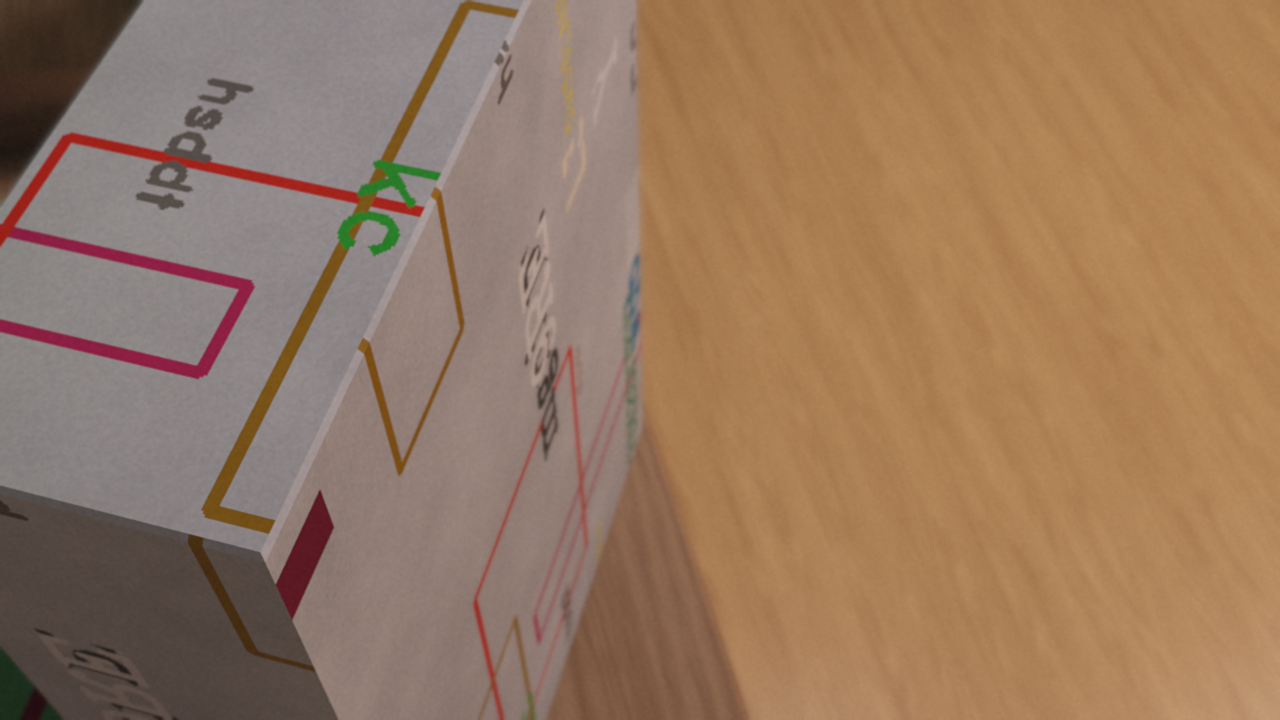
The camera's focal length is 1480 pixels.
Q: Depth estimate for the spot at pixel (74, 81), please. Use m.
A: ~0.486 m
Q: Is the spot at pixel (458, 236) or is the spot at pixel (866, 657) the farther one from the camera?
A: the spot at pixel (866, 657)
Q: What depth does the camera see the spot at pixel (230, 97) at? Use m.
A: ~0.218 m
Q: the depth at the spot at pixel (631, 144)? Use m.
A: ~0.331 m
Q: Work out how far the spot at pixel (163, 685) is from the spot at pixel (230, 97). Use m.
A: ~0.089 m
Q: I'd like the distance from the camera to the spot at pixel (163, 685). Use m.
A: ~0.226 m
Q: Estimate the distance from the camera to the spot at pixel (51, 288). Use m.
A: ~0.198 m
